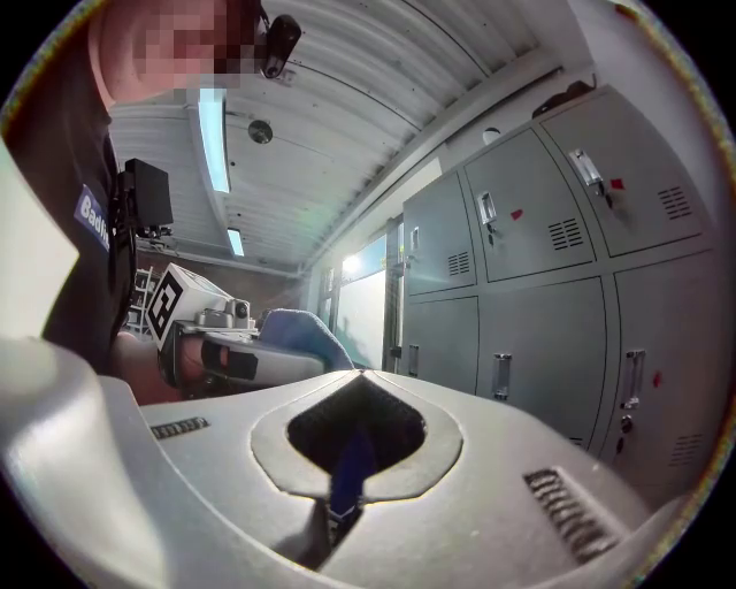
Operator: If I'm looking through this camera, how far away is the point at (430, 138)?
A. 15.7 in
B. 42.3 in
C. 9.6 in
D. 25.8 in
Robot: B.
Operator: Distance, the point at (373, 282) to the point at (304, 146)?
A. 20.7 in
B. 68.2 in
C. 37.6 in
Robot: B.
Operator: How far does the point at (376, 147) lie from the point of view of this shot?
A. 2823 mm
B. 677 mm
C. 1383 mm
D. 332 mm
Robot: C.
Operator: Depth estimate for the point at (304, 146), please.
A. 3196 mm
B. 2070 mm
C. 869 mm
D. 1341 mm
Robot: D.
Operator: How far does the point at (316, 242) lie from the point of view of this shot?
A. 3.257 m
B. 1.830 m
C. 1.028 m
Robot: A.
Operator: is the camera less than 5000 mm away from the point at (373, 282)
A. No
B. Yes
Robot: B.
